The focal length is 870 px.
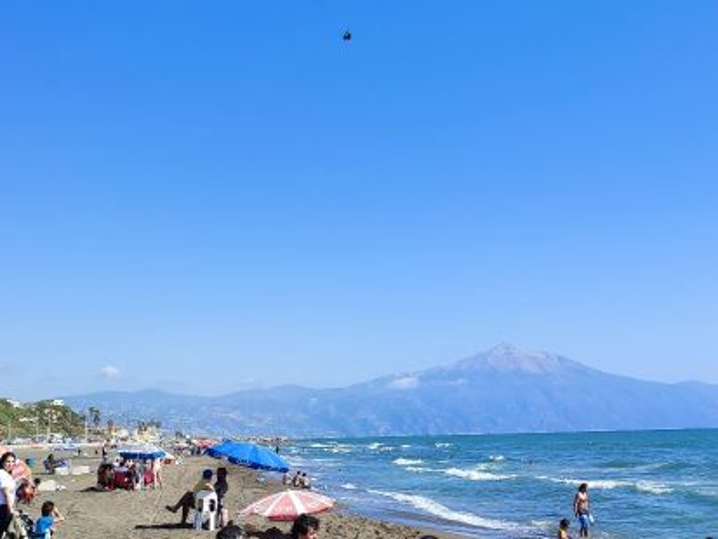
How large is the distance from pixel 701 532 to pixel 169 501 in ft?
48.2

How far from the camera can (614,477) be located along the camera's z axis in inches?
1993

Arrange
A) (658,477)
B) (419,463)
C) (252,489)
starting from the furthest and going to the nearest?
(419,463) > (658,477) > (252,489)

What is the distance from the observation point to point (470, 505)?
34003 millimetres

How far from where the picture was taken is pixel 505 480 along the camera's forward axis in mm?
47822

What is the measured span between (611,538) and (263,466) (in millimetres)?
9308

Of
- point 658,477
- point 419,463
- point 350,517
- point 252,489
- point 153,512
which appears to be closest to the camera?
point 153,512

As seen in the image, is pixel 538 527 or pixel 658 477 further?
pixel 658 477

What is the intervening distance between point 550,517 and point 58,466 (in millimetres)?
25515

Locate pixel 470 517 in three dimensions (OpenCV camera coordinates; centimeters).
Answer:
(365, 819, 2901)

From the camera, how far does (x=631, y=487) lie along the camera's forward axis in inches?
1626

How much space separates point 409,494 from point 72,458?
111 ft

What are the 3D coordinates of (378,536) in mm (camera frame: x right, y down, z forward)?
(426, 6209, 20332)

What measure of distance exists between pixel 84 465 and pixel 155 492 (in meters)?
25.6

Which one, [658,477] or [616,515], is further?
[658,477]

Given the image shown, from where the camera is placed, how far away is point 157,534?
16745 mm

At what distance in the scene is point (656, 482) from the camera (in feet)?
148

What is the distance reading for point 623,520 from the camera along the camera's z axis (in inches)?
1078

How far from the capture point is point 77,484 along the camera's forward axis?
32164 mm

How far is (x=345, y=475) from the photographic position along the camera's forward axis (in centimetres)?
5657

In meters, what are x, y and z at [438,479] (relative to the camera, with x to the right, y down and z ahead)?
(4.72, 12.50, 52.22)

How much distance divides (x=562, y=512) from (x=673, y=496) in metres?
8.34
